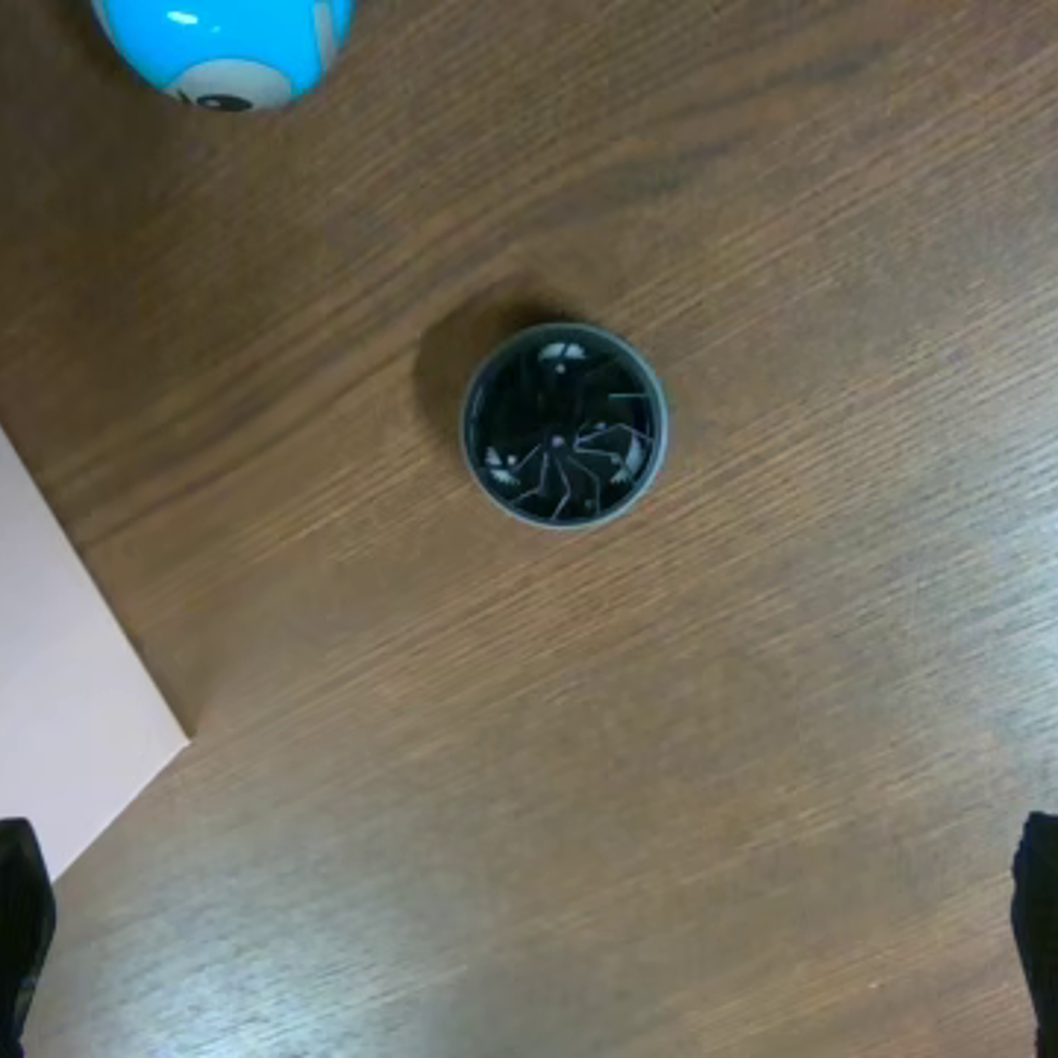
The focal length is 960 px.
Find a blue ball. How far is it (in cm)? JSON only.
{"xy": [230, 54], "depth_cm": 20.3}
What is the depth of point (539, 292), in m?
0.254
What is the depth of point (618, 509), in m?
0.242
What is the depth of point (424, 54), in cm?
24.2
